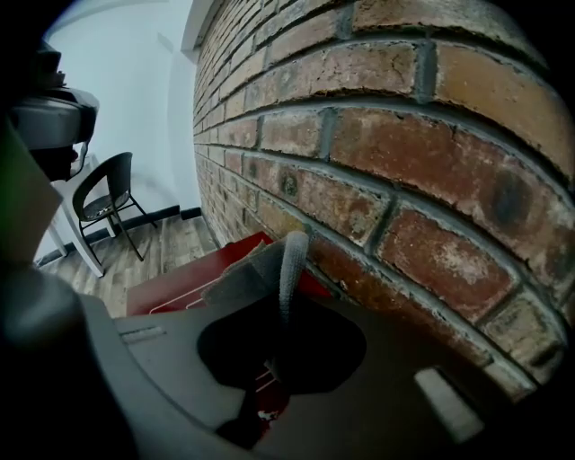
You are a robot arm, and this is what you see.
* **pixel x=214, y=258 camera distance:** 14cm
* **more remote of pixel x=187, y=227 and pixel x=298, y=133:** pixel x=187, y=227
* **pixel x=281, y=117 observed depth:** 13cm
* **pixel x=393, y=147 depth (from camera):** 7cm
